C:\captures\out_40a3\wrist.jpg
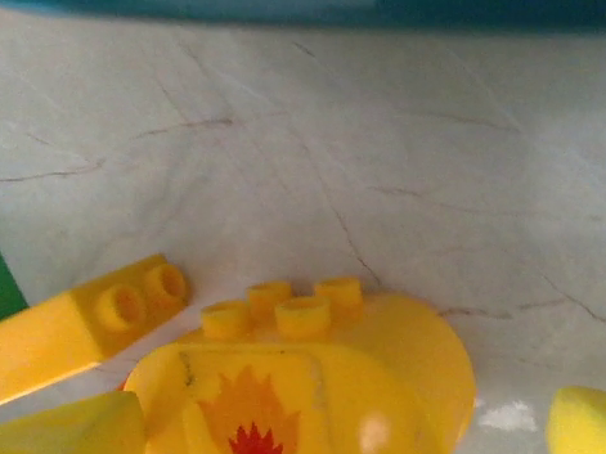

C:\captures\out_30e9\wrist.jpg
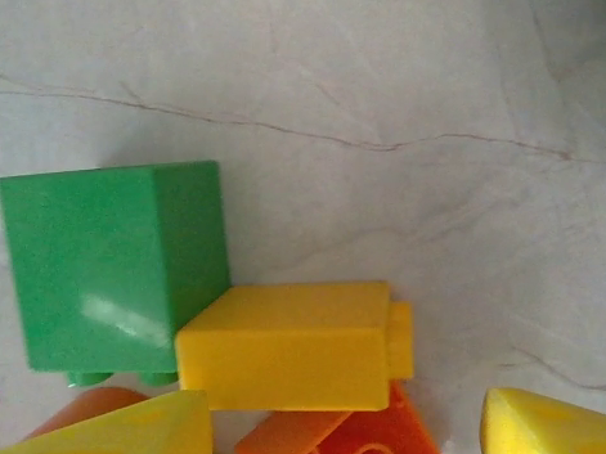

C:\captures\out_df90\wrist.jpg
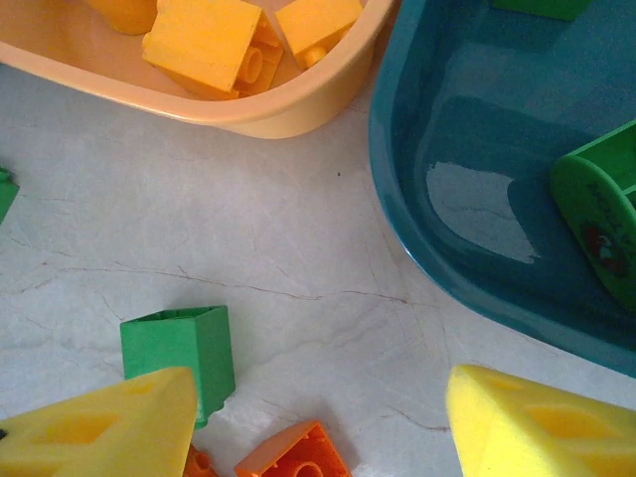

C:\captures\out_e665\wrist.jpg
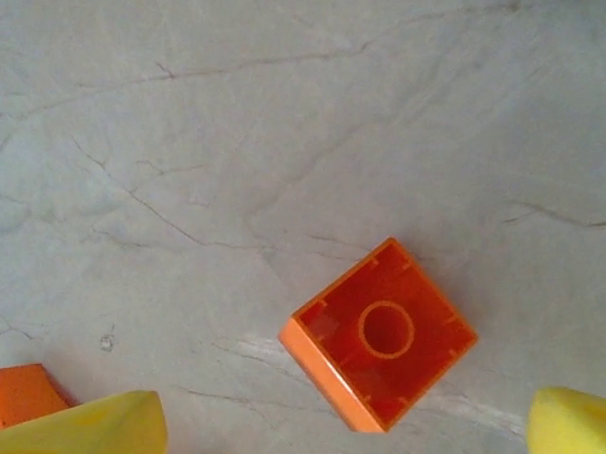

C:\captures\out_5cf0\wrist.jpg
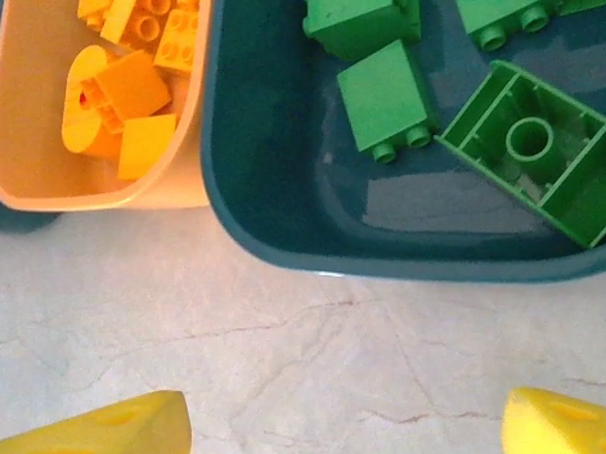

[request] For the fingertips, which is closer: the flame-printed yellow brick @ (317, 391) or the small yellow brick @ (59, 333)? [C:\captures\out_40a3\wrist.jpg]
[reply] the flame-printed yellow brick
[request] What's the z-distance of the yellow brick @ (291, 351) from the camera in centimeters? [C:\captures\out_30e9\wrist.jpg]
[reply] around 8.8 cm
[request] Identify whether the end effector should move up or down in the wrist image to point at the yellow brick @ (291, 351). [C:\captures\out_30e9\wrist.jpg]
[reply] up
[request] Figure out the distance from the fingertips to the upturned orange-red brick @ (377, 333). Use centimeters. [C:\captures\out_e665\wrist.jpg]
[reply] around 2.7 cm
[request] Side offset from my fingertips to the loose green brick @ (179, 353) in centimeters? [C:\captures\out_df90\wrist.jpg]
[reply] 5.1 cm to the left
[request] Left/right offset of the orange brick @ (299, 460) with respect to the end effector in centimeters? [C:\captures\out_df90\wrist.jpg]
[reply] 0.7 cm to the left
